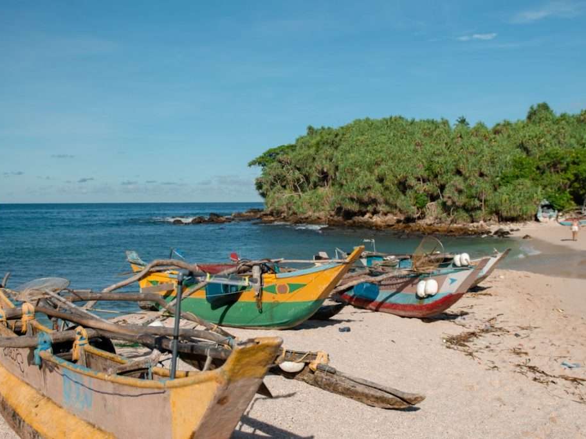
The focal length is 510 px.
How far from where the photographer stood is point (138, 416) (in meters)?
4.69

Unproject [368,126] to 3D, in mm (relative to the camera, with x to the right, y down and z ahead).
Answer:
(9309, -11450, 62484)

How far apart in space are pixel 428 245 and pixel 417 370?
6.46 metres

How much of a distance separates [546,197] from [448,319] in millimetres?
35504

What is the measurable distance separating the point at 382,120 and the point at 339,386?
60437mm

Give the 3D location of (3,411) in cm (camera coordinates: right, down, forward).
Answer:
(-384, 255, 680)

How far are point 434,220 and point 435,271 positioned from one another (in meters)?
34.4

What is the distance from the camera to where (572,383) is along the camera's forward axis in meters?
8.80

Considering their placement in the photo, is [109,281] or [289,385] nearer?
[289,385]

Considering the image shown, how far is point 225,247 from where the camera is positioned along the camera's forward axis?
36760mm

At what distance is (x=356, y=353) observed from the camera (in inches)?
403

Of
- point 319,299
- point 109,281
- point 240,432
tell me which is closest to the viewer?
point 240,432

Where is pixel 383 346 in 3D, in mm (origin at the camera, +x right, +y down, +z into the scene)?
(1933, 2713, 10761)

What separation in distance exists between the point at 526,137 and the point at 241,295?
49725 mm

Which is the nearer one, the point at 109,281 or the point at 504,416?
the point at 504,416

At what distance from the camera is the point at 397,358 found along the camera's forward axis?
1000 cm

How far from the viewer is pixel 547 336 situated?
1168cm

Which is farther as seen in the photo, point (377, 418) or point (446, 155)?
point (446, 155)

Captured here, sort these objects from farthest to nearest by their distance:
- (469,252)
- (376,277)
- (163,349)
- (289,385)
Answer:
(469,252)
(376,277)
(289,385)
(163,349)

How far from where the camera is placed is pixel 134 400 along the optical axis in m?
4.69

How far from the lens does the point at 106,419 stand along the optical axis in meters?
5.04

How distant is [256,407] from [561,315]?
1011cm

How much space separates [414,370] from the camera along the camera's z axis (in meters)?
9.39
